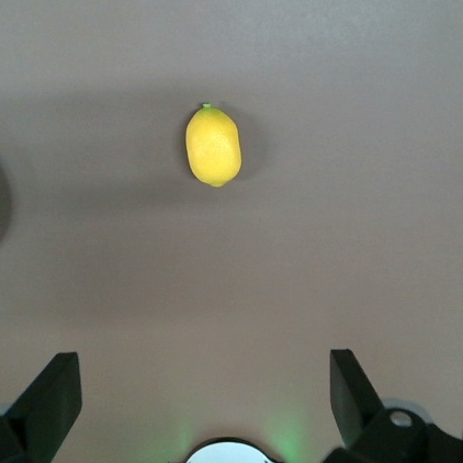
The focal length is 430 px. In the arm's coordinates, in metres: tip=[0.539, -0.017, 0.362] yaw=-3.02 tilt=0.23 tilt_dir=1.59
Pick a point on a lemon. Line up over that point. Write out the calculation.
Lemon: at (213, 145)
Where the gripper would land: (227, 158)
Gap right in the image: about -0.015 m
Gap up in the image: about 0.015 m
Image right, in the arm's axes = (cos(yaw), sin(yaw)) = (cos(-3.02), sin(-3.02)) = (-0.993, -0.121)
Image up, in the arm's axes = (-sin(yaw), cos(yaw)) = (0.121, -0.993)
Move = gap right * image right + gap up * image up = -0.015 * (-0.993, -0.121) + 0.015 * (0.121, -0.993) = (0.017, -0.013) m
New position = tip + move = (0.539, -0.017) + (0.017, -0.013) = (0.556, -0.030) m
Distance to move = sqrt(0.017^2 + (-0.013)^2) = 0.021 m
Lined up already (within 0.02 m)? 0.021 >= 0.02, so no
